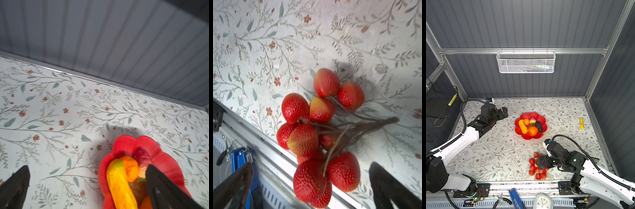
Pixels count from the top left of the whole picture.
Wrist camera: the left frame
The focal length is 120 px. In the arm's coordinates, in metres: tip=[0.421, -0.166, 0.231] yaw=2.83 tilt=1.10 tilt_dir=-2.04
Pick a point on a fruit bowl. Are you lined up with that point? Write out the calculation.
Fruit bowl: pixel (166, 161)
Going straight down, the gripper lands at: (57, 185)
Error right in the image ≈ 0.291 m
Error up in the image ≈ 0.053 m
Image right, in the arm's axes = (cos(yaw), sin(yaw)) = (cos(2.83), sin(2.83)) = (-0.952, 0.307)
Image up, in the arm's axes = (-sin(yaw), cos(yaw)) = (-0.307, -0.952)
Move = error right × image right + error up × image up = 0.291 × (-0.952, 0.307) + 0.053 × (-0.307, -0.952) = (-0.293, 0.039) m
Goal = tip + move = (0.421, -0.166) + (-0.293, 0.039) = (0.128, -0.127) m
Length of the move = √((-0.293)² + 0.039²) = 0.296 m
Lined up (within 0.02 m)? 0.296 ≥ 0.02, so no
